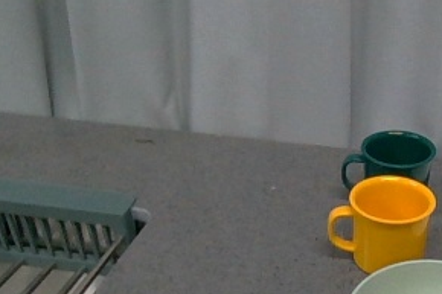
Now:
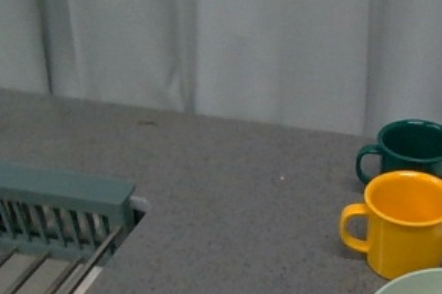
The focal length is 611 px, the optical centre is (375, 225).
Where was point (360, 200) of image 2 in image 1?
[345, 203]
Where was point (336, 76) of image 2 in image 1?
[321, 93]
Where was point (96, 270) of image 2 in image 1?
[101, 277]
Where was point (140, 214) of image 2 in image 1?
[141, 224]
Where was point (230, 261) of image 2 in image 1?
[227, 263]
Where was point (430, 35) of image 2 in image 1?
[408, 53]
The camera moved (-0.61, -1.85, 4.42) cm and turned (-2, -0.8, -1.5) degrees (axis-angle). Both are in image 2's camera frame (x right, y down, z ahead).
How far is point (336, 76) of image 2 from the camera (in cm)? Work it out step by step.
Match in image 1: (321, 93)
Lens distortion: small
With the camera's turn undone = (321, 93) rotated by (2, 0.8, 1.5) degrees = (333, 69)
Shift in y = 69 − 76 = -7 px, too small to triangulate
Depth by eye ≈ 68.1 cm
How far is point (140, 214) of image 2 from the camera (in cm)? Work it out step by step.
Match in image 1: (141, 224)
Lens distortion: small
With the camera's turn undone = (141, 224) rotated by (2, 0.8, 1.5) degrees = (151, 197)
Shift in y = 197 − 214 = -17 px
Pixels from centre = 197 − 225 = -28 px
Depth = (focal length × move down − pixels from centre × move ahead) ÷ shift = (611 × (-1.85) − (-28) × 4.42) ÷ (-17) = (-1130.35 − (-123.76)) ÷ (-17) = -1006.59 ÷ (-17) = 59.2 cm
